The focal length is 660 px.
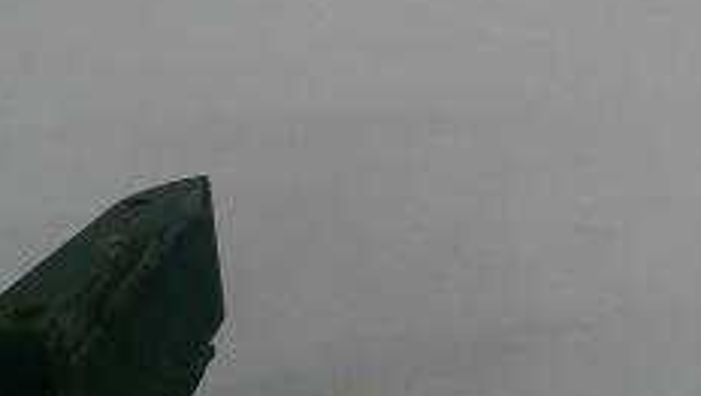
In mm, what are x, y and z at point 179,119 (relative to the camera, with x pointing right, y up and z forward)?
(-40, 19, 165)

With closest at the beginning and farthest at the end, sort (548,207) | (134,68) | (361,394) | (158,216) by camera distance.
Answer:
(158,216)
(361,394)
(548,207)
(134,68)

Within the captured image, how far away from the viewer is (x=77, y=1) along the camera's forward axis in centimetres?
18.8

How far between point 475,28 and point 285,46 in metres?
0.06

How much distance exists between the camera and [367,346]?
0.13m

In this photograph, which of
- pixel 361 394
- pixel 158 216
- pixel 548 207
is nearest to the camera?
pixel 158 216

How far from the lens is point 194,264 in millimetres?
91

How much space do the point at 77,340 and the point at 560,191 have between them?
0.12 meters

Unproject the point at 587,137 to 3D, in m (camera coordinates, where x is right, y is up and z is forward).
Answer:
(0.063, 0.016, 0.167)

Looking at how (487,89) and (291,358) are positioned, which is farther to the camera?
(487,89)

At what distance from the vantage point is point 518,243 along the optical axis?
14.7 centimetres

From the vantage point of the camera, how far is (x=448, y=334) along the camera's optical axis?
0.13 m

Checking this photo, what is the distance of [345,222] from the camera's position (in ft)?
0.49

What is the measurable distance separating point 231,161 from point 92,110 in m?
0.04

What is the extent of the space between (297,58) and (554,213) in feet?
0.26

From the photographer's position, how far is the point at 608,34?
192 mm

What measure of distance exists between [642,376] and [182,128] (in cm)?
11.8

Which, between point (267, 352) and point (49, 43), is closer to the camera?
point (267, 352)

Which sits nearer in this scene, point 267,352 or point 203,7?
point 267,352

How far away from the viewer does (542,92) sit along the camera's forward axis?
176 mm

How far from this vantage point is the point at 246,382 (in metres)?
0.13

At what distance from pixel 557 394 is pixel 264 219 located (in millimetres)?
73

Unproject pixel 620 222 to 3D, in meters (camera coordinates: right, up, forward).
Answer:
(0.065, -0.006, 0.152)
